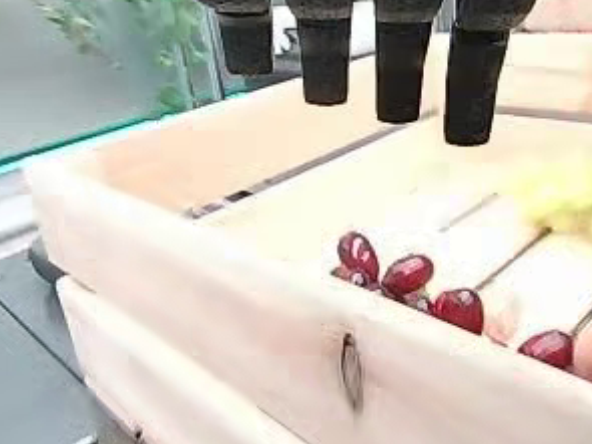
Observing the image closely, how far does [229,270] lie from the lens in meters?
0.19

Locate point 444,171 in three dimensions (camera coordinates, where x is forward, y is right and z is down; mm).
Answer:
(489, 122, -42)

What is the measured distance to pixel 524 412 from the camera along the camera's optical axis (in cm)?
11.2

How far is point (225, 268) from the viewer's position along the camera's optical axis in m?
0.19

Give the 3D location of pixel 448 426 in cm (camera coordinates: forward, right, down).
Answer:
(13.1, 3.2, 4.2)

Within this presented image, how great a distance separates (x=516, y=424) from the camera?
115 mm

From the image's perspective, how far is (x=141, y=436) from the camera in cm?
33.6

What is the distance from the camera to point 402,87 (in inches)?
6.23

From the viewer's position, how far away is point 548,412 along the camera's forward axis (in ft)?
0.35

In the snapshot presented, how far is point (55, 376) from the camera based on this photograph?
1.426ft

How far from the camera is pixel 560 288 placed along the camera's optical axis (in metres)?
0.32
